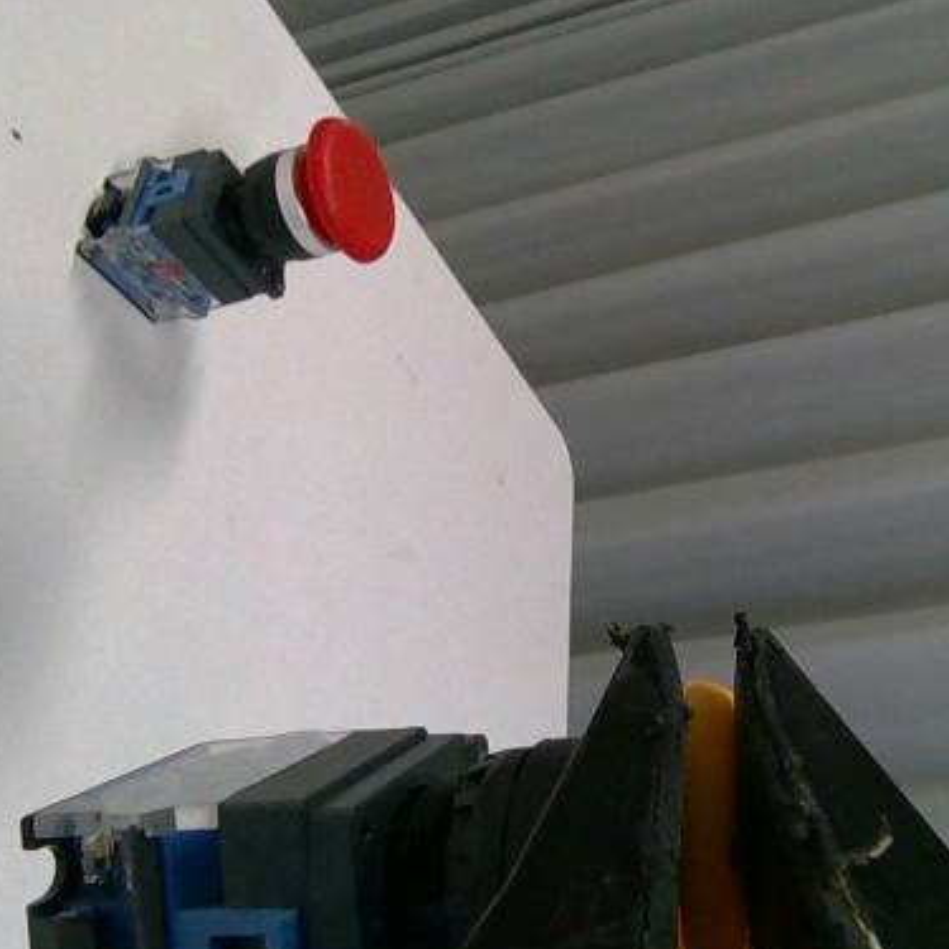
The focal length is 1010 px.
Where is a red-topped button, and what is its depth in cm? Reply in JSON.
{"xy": [340, 173], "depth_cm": 25.6}
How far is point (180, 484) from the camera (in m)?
0.291
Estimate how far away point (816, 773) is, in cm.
7.5
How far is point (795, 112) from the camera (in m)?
1.145
